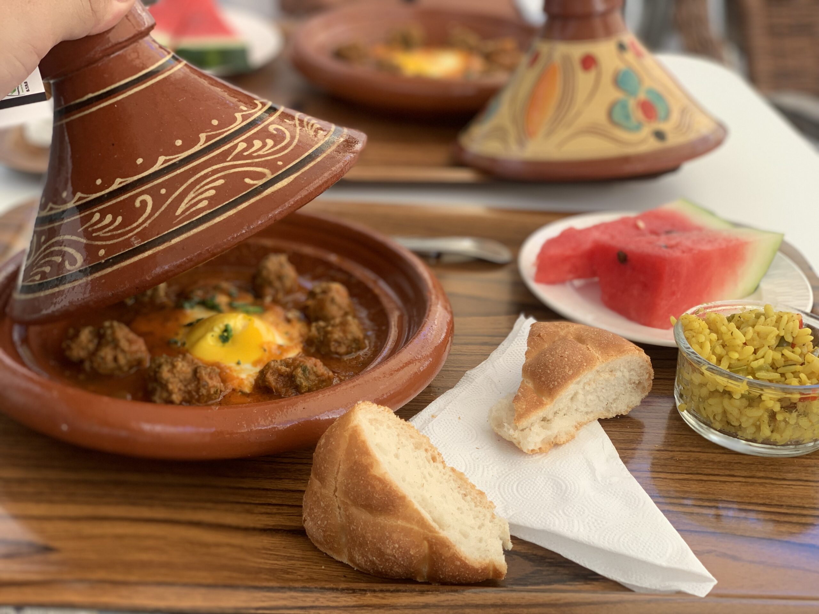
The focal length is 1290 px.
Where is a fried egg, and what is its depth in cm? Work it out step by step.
Position in the image: (240, 341)
Endpoints: (178, 336), (300, 343)
Size in the image = sqrt((300 - 178)^2 + (343 - 336)^2) = 122 px
Real size: about 7.1 cm
Distance = focal length * real size / size in the image = 1290 * 7.1 / 122 = 75.1 cm
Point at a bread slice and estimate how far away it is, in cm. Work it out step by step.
Position in the image: (398, 504)
Endpoints: (316, 449), (504, 575)
Size in the image = sqrt((504 - 316)^2 + (575 - 449)^2) = 226 px
Real size: about 10.9 cm
Distance = focal length * real size / size in the image = 1290 * 10.9 / 226 = 62.2 cm
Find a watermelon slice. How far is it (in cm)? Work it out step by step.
Position in the image: (582, 241)
Endpoints: (538, 264), (710, 212)
Size in the image = sqrt((710 - 538)^2 + (264 - 212)^2) = 180 px
Real size: about 11.7 cm
Distance = focal length * real size / size in the image = 1290 * 11.7 / 180 = 83.8 cm
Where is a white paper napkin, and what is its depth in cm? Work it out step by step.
Position in the image: (562, 485)
Endpoints: (446, 392), (702, 596)
Size in the image = sqrt((702 - 446)^2 + (596 - 392)^2) = 327 px
Real size: about 16.6 cm
Distance = focal length * real size / size in the image = 1290 * 16.6 / 327 = 65.5 cm
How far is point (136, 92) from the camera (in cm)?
67.6
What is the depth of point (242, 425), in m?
0.643
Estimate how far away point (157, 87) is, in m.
0.680
